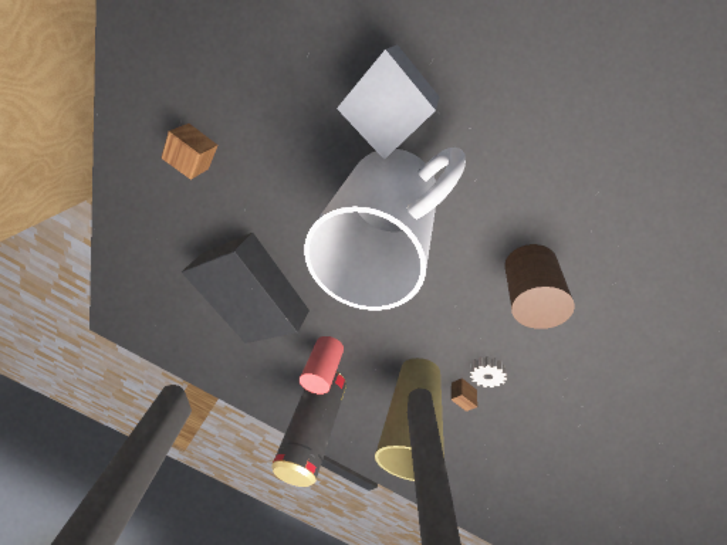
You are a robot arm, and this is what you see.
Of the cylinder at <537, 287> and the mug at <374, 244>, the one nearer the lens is the cylinder.
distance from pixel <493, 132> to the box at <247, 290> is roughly 26.9 cm
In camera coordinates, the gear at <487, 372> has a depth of 37.6 cm.
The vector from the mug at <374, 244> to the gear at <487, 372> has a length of 20.8 cm.
